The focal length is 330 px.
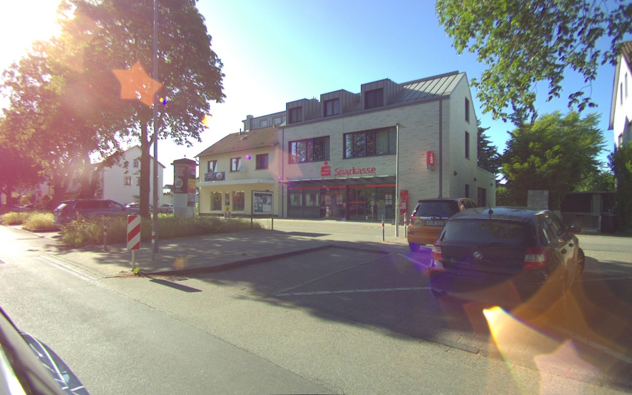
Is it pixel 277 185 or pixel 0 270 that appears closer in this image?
pixel 0 270

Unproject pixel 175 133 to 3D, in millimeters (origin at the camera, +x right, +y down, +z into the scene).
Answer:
(-7048, -3178, 17045)

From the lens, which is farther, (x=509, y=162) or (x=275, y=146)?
(x=275, y=146)

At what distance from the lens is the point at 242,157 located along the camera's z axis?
30307 mm

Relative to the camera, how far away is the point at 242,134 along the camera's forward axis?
36337mm

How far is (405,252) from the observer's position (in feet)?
31.4

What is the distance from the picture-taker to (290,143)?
89.1 feet

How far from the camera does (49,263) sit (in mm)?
8795

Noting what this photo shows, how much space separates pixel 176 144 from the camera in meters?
18.1

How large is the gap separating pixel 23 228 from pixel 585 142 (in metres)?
35.7

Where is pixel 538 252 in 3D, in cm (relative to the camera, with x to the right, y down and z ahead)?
(278, 67, 402)

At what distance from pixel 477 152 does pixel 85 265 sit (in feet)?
86.1

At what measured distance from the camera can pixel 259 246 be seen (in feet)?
37.2

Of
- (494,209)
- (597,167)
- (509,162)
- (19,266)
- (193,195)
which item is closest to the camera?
(494,209)

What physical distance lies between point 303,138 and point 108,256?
1812 cm

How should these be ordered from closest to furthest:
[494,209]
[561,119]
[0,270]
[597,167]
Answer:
[494,209] < [0,270] < [597,167] < [561,119]

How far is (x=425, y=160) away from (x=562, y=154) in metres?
6.71

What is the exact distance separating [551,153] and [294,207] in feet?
56.3

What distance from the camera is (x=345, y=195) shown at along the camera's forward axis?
23678 millimetres

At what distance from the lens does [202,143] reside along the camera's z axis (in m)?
16.9

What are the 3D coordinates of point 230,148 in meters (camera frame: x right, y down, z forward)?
(-7.88, -4.53, 32.20)

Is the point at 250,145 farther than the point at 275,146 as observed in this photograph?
Yes

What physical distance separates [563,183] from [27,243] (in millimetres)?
25087
